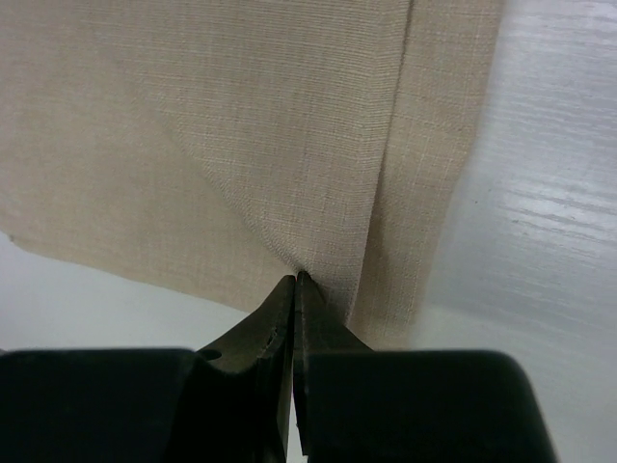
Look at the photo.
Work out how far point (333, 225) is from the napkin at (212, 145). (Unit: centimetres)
5.8

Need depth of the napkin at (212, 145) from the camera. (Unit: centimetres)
15.2

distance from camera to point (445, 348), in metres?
0.171

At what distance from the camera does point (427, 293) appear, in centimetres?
15.6

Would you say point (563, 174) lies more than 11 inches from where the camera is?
No

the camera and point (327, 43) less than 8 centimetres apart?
No

